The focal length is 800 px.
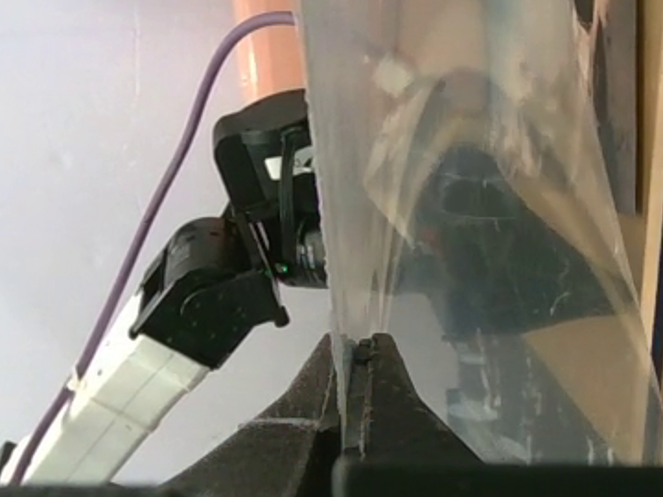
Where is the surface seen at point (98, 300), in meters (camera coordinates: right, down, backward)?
(-0.255, 0.058, -0.904)

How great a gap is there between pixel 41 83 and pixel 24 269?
7.87 inches

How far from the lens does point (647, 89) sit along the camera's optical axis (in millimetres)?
426

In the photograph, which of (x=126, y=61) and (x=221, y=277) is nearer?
(x=221, y=277)

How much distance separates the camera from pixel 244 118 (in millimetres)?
457

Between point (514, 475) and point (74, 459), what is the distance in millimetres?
530

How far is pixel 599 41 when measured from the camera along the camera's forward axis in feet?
1.568

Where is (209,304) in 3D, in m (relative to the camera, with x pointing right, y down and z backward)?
(-0.069, 0.032, -0.467)

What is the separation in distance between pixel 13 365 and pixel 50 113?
28.0 centimetres

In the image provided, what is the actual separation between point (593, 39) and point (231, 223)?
0.825 feet

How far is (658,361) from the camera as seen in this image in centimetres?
43.4

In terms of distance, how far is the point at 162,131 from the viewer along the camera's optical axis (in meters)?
0.880

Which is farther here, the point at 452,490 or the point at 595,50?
the point at 595,50

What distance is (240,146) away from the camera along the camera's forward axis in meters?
0.450

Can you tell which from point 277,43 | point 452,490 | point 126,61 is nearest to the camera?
point 452,490

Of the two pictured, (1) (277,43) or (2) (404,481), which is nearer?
(2) (404,481)

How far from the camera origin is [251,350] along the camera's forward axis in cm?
92.6

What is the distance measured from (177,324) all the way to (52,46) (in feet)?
1.645

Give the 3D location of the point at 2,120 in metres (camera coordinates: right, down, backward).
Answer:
(-0.342, -0.134, -0.864)

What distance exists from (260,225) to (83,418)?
0.552 feet

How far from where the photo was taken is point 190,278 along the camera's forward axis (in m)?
0.462

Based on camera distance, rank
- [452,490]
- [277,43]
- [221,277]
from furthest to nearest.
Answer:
[277,43]
[221,277]
[452,490]

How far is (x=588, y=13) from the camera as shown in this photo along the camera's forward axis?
49.2 cm
